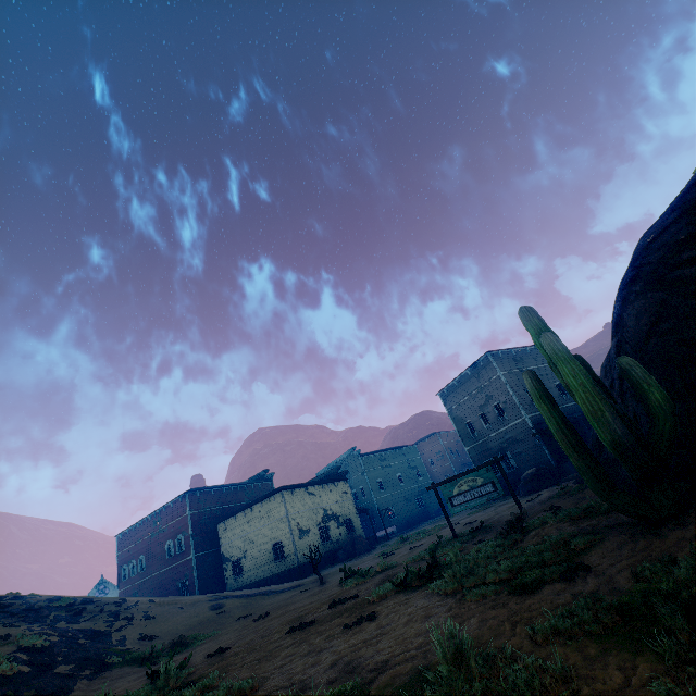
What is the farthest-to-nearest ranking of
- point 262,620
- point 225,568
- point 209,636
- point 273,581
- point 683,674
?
point 225,568
point 273,581
point 209,636
point 262,620
point 683,674

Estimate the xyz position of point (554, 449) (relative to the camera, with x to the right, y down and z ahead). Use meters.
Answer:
(15.89, 7.84, 26.83)

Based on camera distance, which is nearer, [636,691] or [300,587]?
[636,691]

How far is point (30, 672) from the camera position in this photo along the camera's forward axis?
10680mm

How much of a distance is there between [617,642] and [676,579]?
1064 mm

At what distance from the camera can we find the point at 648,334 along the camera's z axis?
7691 mm

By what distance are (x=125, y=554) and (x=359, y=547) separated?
30.3m

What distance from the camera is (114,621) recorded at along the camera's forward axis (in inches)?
674

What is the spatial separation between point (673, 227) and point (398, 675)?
34.5ft

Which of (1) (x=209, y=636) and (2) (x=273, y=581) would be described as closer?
(1) (x=209, y=636)

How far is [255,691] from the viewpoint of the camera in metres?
5.24

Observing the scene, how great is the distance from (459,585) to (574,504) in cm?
629

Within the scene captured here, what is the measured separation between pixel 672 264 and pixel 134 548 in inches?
2066

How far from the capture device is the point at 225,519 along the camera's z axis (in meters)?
35.1

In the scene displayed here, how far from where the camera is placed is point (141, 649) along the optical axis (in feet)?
45.6

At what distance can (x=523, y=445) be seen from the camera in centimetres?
2823

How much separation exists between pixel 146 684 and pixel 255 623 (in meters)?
4.32

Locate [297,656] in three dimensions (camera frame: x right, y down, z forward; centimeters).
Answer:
(-90, 547, 617)

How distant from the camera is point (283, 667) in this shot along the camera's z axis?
5.90 metres

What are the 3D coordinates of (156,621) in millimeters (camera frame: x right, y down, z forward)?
(-9463, 13484, 17156)

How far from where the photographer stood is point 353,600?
31.0 feet

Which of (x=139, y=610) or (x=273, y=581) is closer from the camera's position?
(x=139, y=610)

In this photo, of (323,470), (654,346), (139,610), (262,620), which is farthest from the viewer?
(323,470)
